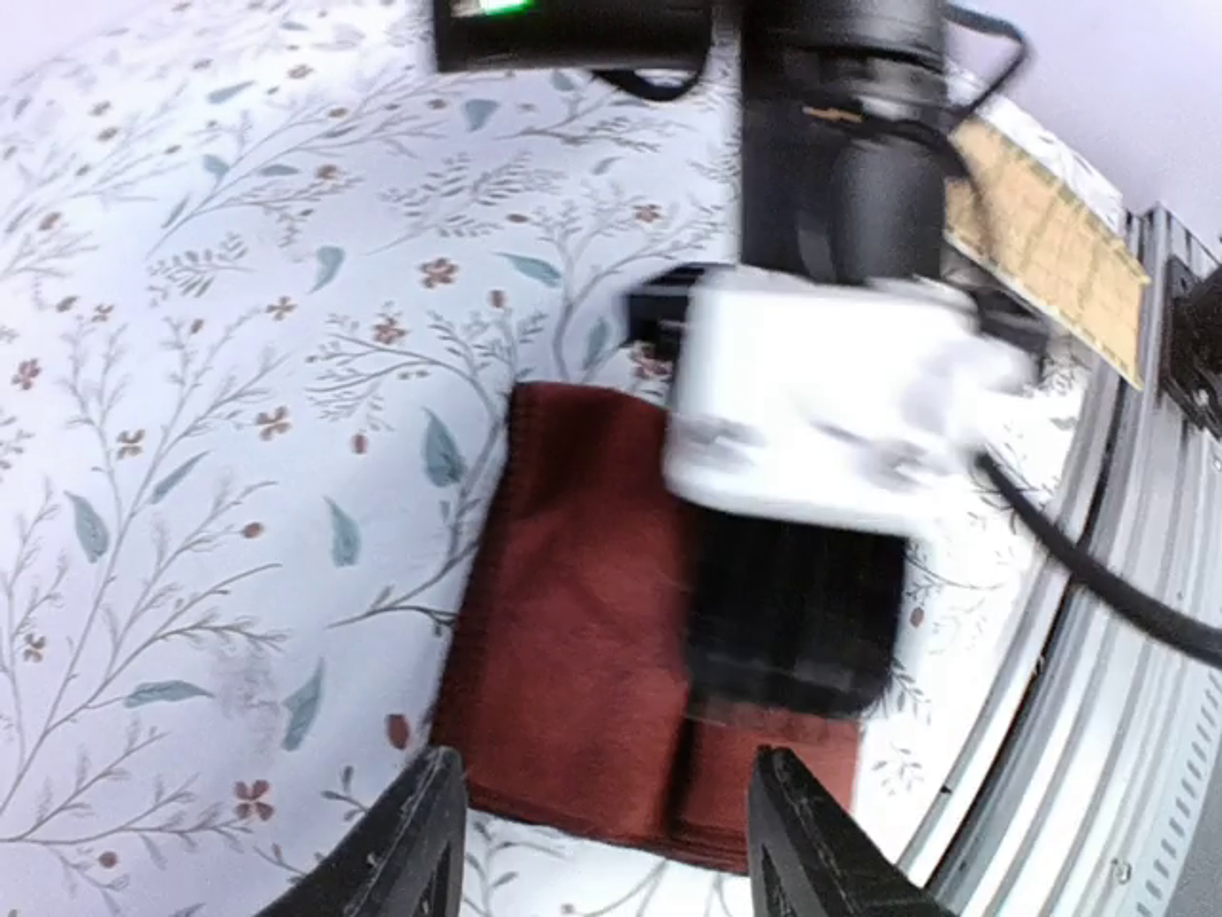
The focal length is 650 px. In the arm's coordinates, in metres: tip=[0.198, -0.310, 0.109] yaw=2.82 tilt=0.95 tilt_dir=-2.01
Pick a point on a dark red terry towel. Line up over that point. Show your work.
Dark red terry towel: at (562, 702)
Where the gripper would land: (561, 775)
Offset right in the picture: about 0.000 m
Offset up in the picture: about 0.021 m
Picture right, in the arm's axes = (cos(yaw), sin(yaw)) = (cos(2.82), sin(2.82)) = (-0.949, 0.316)
Picture up, in the arm's axes = (-sin(yaw), cos(yaw)) = (-0.316, -0.949)
Move = offset right * picture right + offset up * picture up = 0.000 * (-0.949, 0.316) + 0.021 * (-0.316, -0.949) = (-0.007, -0.020) m
Target = tip + move = (0.198, -0.310) + (-0.007, -0.020) = (0.191, -0.330) m
Length of the move = sqrt((-0.007)^2 + (-0.020)^2) = 0.021 m
Lined up before the move (within 0.02 m)? 0.021 >= 0.02, so no
